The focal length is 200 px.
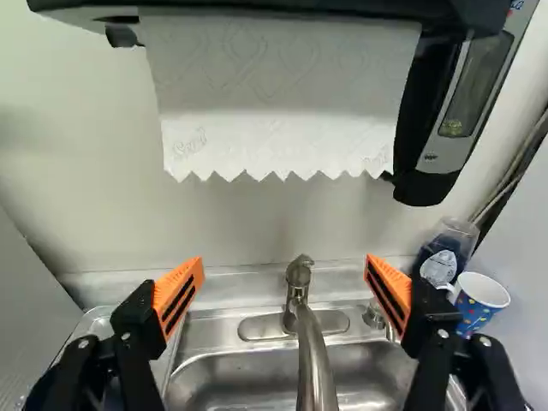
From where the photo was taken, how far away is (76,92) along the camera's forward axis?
291 mm

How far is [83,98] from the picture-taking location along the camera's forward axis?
29.7cm

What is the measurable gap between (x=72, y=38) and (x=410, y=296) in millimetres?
474

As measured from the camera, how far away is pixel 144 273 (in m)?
0.481

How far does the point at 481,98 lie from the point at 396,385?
61.0cm

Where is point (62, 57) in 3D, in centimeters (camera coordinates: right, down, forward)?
(-30.1, -21.4, 26.7)

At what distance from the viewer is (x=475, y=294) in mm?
401

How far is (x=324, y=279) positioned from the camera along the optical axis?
525 mm

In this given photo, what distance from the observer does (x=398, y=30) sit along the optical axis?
0.151 m

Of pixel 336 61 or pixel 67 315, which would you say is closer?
pixel 336 61

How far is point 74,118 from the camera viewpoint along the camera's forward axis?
31.0 cm

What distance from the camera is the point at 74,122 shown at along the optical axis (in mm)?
312

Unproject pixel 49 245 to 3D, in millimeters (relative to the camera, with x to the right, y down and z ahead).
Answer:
(-500, 69, 429)

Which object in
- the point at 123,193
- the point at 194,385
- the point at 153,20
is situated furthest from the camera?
the point at 194,385

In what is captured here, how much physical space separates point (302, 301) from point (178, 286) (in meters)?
0.299

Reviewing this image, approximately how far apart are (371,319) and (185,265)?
0.482 meters

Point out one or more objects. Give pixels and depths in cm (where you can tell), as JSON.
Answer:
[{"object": "clear bottle", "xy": [445, 248]}, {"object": "faucet", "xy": [313, 360], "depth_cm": 24.0}, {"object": "paper towel dispenser", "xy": [435, 120], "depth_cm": 27.2}]

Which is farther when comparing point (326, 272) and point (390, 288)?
point (326, 272)
